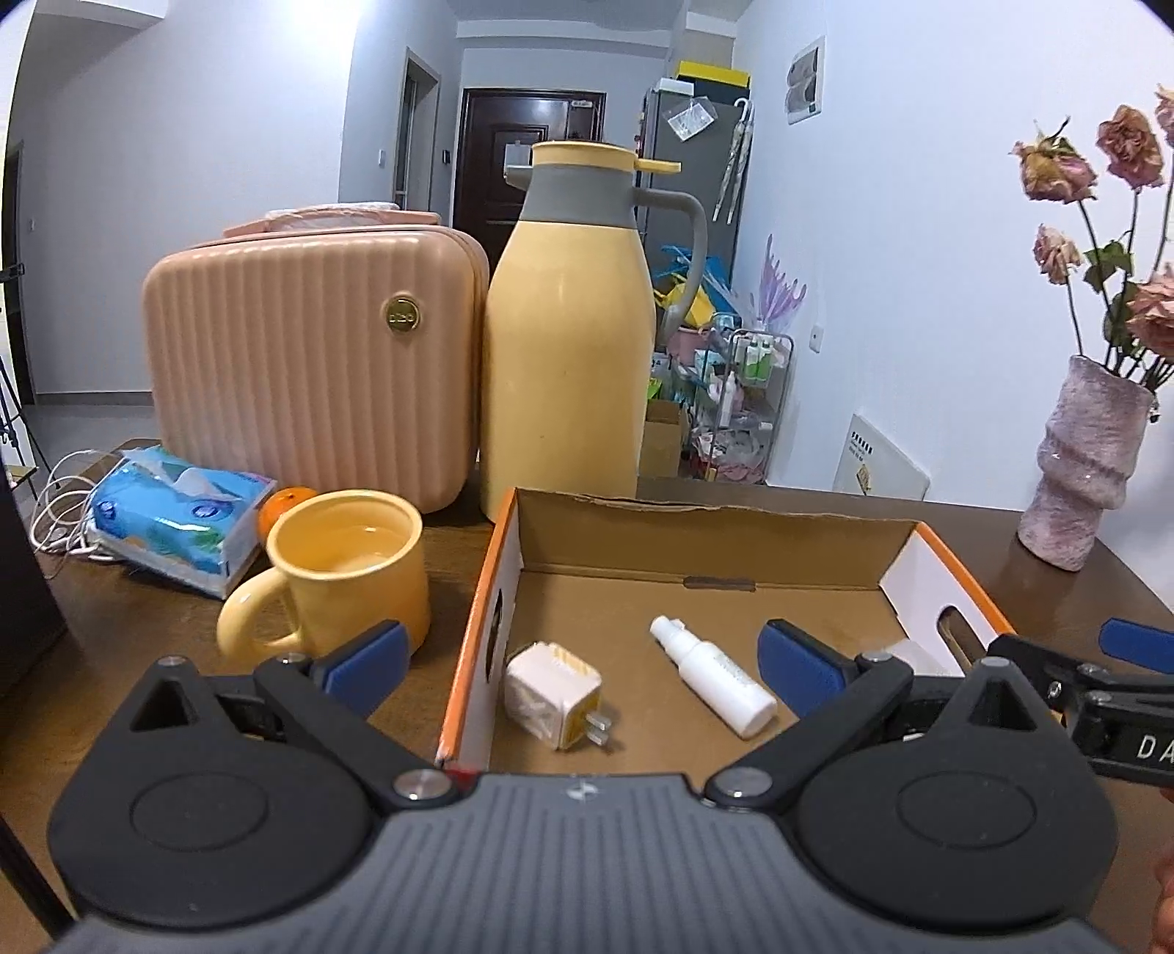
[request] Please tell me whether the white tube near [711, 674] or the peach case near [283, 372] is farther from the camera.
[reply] peach case
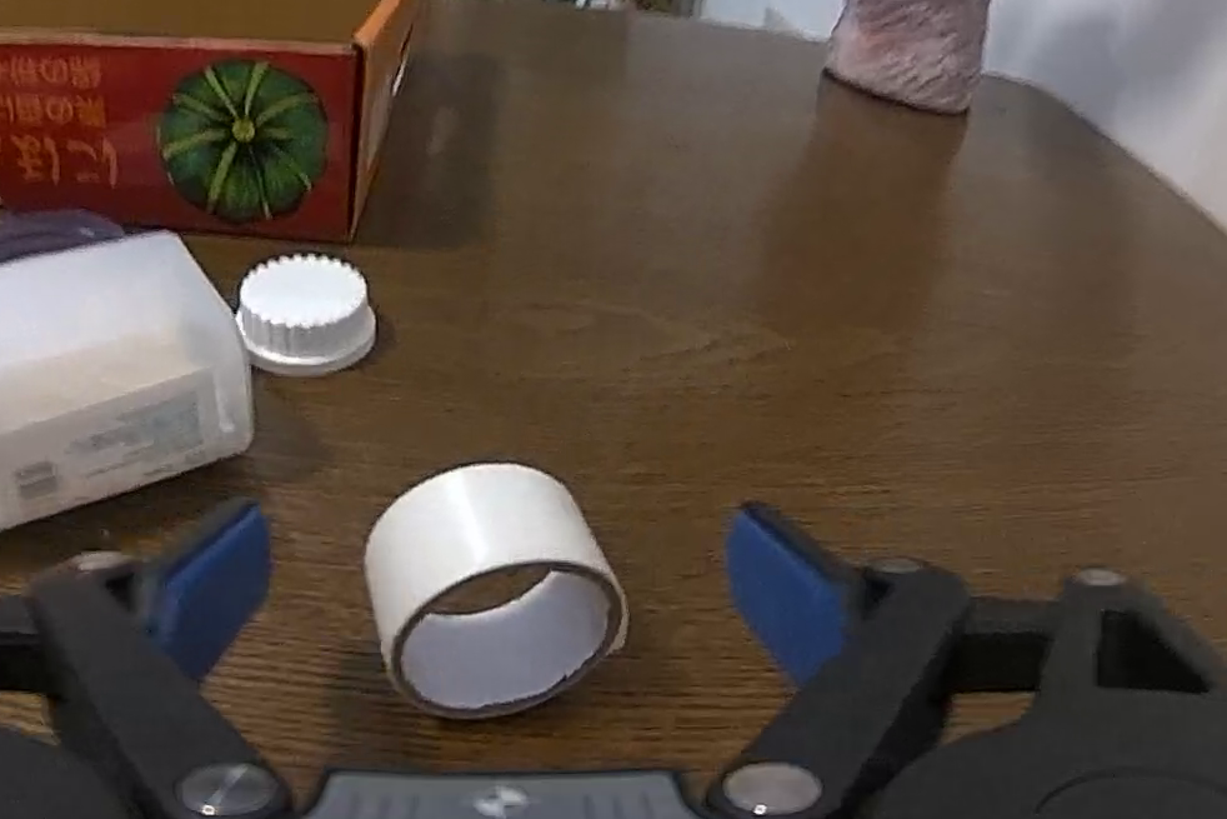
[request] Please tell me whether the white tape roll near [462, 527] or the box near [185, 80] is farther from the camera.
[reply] box
